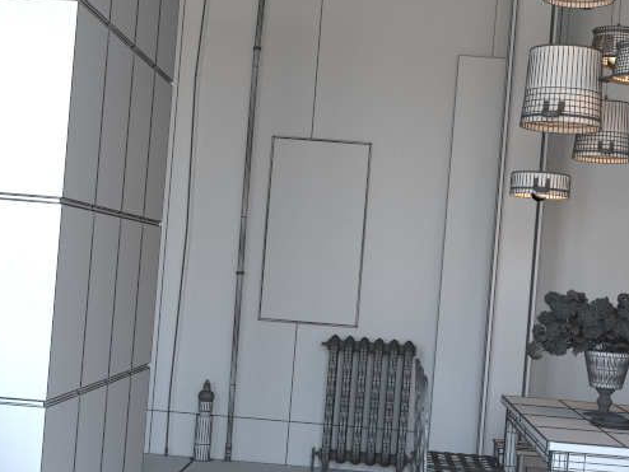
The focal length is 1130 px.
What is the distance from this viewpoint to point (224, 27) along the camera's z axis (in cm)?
823

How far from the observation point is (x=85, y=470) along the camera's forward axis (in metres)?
5.25

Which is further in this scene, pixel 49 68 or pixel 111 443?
pixel 111 443

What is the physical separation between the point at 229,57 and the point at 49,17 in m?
3.67

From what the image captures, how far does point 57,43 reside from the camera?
4597mm

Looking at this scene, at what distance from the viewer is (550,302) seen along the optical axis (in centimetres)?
570

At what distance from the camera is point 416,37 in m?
8.14

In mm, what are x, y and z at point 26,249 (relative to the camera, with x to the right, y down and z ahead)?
(-1156, 58, 4575)

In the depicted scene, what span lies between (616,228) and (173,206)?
124 inches

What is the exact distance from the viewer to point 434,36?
8.13m

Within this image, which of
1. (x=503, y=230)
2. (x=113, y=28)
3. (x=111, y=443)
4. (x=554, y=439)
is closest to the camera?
(x=554, y=439)

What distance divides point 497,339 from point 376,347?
2.82 ft

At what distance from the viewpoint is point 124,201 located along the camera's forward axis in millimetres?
5627

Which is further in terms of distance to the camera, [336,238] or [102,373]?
[336,238]

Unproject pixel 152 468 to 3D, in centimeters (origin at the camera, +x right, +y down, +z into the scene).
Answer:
(-108, 156, 755)

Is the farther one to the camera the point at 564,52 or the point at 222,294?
the point at 222,294

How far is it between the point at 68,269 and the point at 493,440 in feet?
10.1

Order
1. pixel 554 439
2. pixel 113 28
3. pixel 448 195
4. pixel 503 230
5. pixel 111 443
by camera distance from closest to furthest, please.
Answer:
pixel 554 439 → pixel 113 28 → pixel 111 443 → pixel 503 230 → pixel 448 195

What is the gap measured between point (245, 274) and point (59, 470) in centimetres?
348

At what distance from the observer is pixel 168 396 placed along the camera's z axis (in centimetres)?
816

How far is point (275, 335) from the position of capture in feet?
26.7

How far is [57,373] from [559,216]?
4.28 m

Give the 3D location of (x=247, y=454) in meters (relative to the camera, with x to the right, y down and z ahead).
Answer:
(-0.48, 1.58, 8.11)
